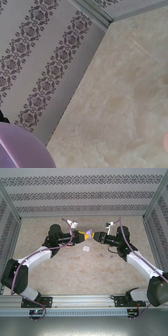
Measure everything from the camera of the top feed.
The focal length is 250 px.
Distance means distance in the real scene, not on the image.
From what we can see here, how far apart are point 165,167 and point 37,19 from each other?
59.1 cm

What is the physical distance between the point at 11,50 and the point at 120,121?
0.41m

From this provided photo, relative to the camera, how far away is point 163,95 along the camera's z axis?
1.539ft

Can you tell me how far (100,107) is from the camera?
2.018 ft

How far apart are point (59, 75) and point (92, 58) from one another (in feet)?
0.40

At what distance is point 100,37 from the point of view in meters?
0.90

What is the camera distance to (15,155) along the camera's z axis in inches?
3.29

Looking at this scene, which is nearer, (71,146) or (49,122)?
(71,146)

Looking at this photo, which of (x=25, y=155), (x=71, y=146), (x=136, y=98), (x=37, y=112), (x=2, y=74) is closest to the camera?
(x=25, y=155)

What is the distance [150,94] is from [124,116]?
0.238 ft

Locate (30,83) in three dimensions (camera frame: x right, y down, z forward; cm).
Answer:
(-17.0, 0.0, 77.7)

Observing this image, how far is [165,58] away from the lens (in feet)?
1.71

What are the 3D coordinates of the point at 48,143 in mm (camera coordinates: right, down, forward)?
(-108, 182, 732)

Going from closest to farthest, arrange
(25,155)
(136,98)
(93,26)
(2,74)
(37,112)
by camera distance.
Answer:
(25,155), (136,98), (2,74), (37,112), (93,26)

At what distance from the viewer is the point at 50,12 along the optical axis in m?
0.80

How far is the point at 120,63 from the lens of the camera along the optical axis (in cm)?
65.1

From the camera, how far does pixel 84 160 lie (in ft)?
1.80

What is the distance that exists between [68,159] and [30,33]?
1.339ft

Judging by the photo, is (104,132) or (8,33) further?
(8,33)

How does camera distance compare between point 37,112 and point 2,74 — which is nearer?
point 2,74

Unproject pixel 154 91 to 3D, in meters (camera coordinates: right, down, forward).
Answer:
(0.139, 0.015, 0.493)

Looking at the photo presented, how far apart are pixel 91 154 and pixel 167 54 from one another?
26.9 cm

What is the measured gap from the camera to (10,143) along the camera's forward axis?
8.5cm
